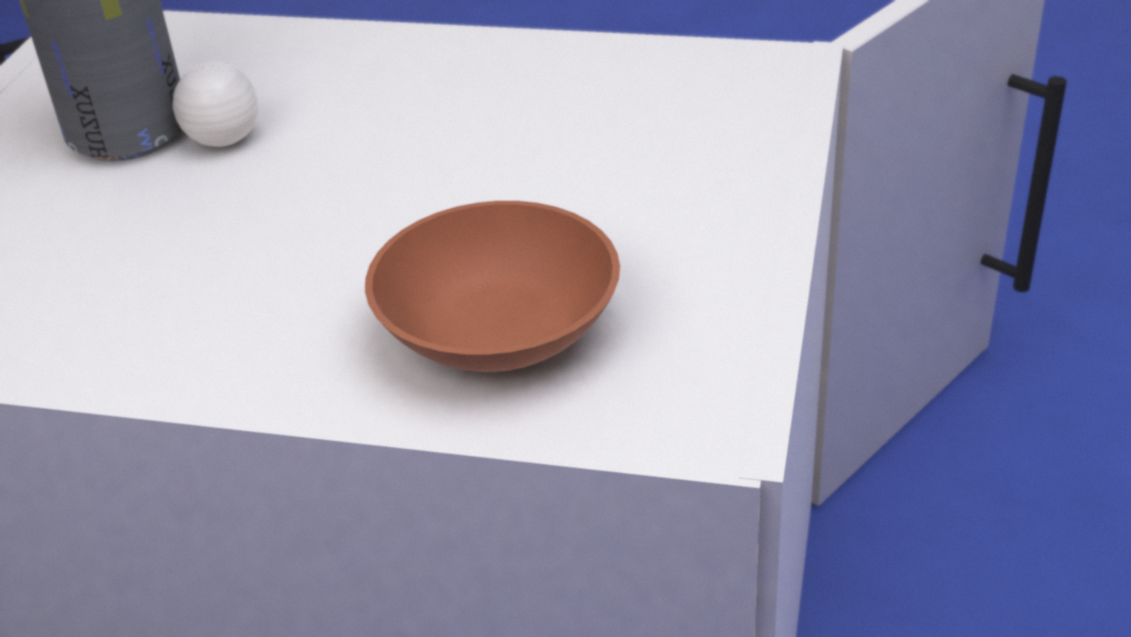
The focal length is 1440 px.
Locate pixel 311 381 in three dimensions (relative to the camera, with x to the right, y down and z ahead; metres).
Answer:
(-0.098, 0.024, 0.556)

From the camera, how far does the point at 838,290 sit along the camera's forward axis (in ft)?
2.74

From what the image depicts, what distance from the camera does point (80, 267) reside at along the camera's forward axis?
62.4 cm

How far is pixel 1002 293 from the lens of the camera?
3.639 feet

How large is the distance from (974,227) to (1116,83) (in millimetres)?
490

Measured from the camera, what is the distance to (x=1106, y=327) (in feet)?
3.51

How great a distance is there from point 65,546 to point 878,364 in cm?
52.2

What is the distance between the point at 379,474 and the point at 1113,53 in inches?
42.73

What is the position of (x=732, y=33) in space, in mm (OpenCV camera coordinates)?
(169, -289, 1462)

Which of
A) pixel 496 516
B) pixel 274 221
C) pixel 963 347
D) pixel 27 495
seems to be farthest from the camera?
pixel 963 347

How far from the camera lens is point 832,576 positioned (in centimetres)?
89.9

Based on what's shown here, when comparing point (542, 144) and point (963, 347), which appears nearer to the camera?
point (542, 144)

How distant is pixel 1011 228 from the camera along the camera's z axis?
1174 mm

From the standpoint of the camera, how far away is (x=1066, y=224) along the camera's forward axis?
46.23 inches

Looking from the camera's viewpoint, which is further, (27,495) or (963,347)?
(963,347)

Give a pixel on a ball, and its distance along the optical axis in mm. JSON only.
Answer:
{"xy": [216, 104], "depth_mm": 669}

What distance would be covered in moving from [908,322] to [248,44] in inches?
17.58

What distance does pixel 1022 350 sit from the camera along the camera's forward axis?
1.06 m
